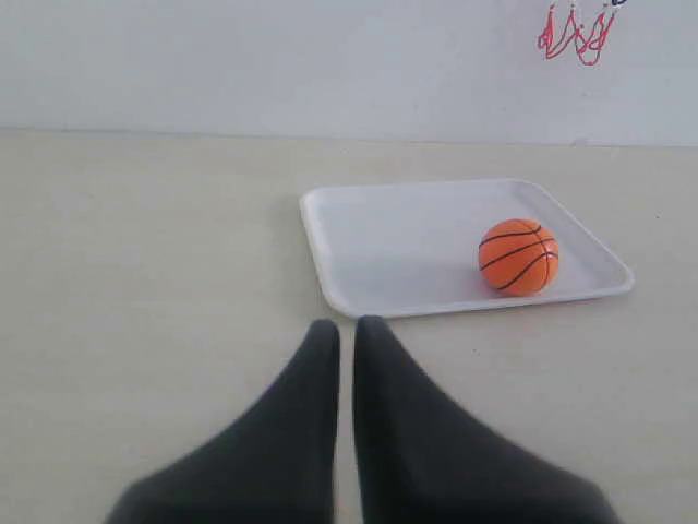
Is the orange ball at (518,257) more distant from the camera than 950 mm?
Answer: no
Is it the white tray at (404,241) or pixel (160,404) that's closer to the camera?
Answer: pixel (160,404)
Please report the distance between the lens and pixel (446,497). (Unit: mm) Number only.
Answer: 53
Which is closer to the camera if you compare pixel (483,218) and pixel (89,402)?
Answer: pixel (89,402)
